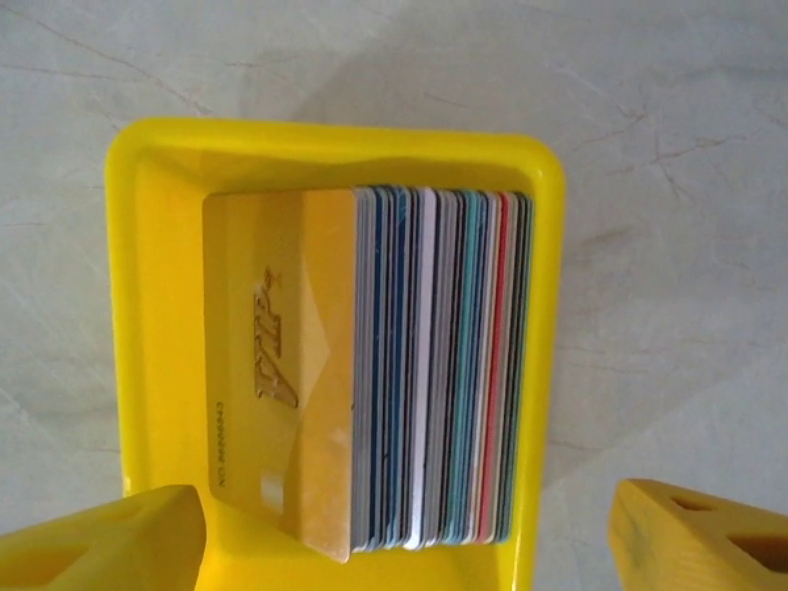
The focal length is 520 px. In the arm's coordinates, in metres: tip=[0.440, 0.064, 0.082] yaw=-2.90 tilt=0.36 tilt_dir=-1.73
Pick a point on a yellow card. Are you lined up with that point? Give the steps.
Yellow card: pixel (279, 246)
Spot straight below the gripper: (389, 460)
Error right in the image ≈ -0.023 m
Error up in the image ≈ 0.048 m
Image right, in the arm's axes = (cos(yaw), sin(yaw)) = (cos(-2.90), sin(-2.90)) = (-0.971, -0.239)
Image up, in the arm's axes = (-sin(yaw), cos(yaw)) = (0.239, -0.971)
Move = error right × image right + error up × image up = -0.023 × (-0.971, -0.239) + 0.048 × (0.239, -0.971) = (0.034, -0.041) m
Target = tip + move = (0.440, 0.064) + (0.034, -0.041) = (0.474, 0.023) m
Length of the move = √(0.034² + (-0.041)²) = 0.053 m
Lined up (within 0.02 m)? 0.053 ≥ 0.02, so no
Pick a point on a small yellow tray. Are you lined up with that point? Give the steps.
Small yellow tray: pixel (262, 582)
Spot straight below the gripper: (389, 460)
Error right in the image ≈ -0.033 m
Error up in the image ≈ -0.047 m
Image right, in the arm's axes = (cos(yaw), sin(yaw)) = (cos(-2.90), sin(-2.90)) = (-0.971, -0.239)
Image up, in the arm's axes = (-sin(yaw), cos(yaw)) = (0.239, -0.971)
Move = error right × image right + error up × image up = -0.033 × (-0.971, -0.239) + (-0.047) × (0.239, -0.971) = (0.021, 0.054) m
Target = tip + move = (0.440, 0.064) + (0.021, 0.054) = (0.461, 0.118) m
Length of the move = √(0.021² + 0.054²) = 0.058 m
Lined up (within 0.02 m)? 0.058 ≥ 0.02, so no
